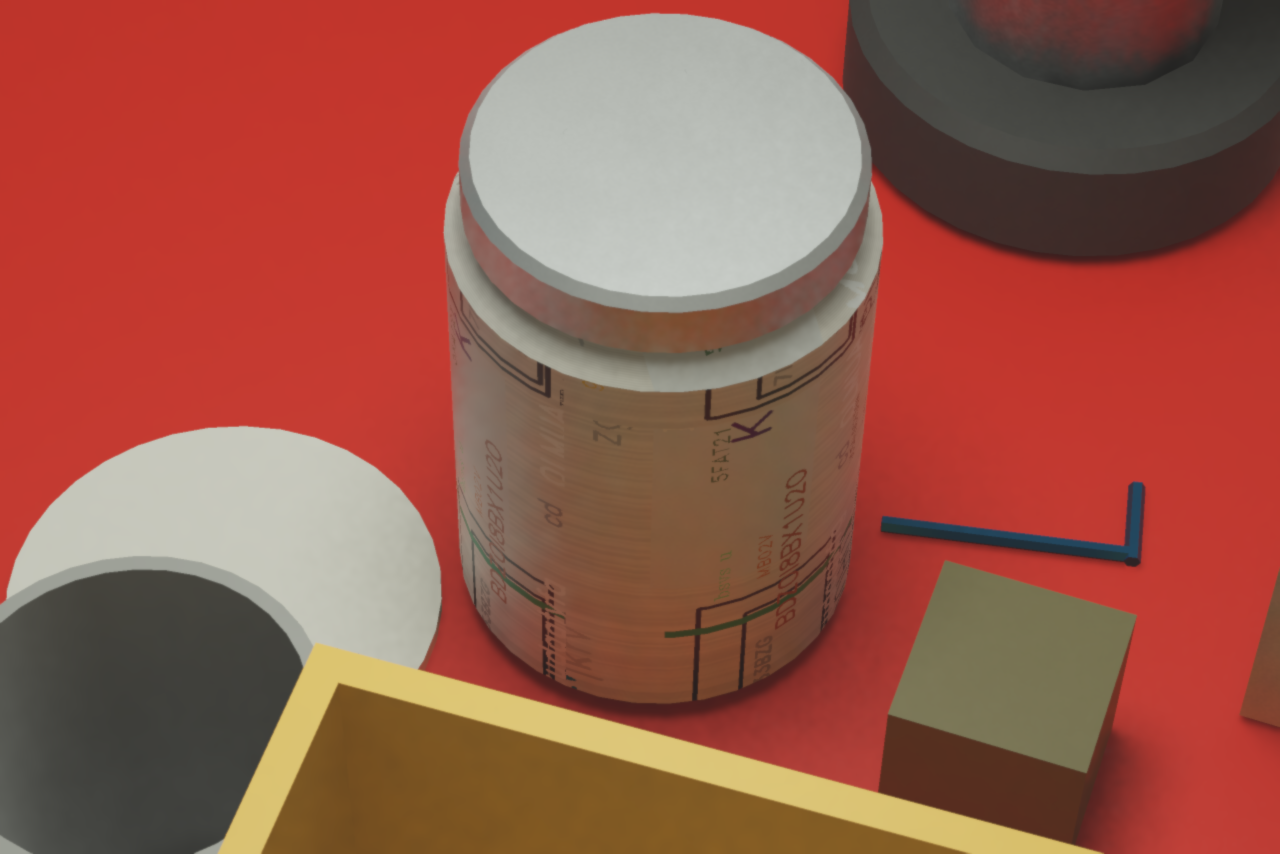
I want to know how far the hex key @ [1038, 541] is from the block @ [1006, 703]. Answer in mm.
Answer:
77
Which object, the jar @ [660, 353] or the hex key @ [1038, 541], has more distance to the camera?
Answer:
hex key
How far from the camera would you say the spot at [612, 159] is? Answer in mm.
Answer:
595
Can you estimate how far the spot at [185, 505] is from the jar @ [660, 353]? Answer in mm.
Answer:
153
